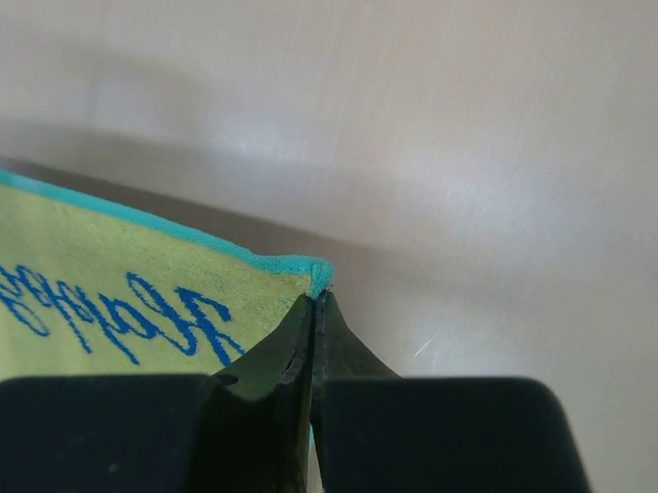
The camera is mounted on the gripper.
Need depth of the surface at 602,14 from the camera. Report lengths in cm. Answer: 18.8 cm
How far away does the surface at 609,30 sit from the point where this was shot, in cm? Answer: 18.9 cm
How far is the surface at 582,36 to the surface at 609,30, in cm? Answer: 1.2 cm
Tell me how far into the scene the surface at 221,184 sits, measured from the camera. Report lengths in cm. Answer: 22.1 cm
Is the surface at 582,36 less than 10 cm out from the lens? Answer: no
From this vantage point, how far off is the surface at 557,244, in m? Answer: 0.208 m
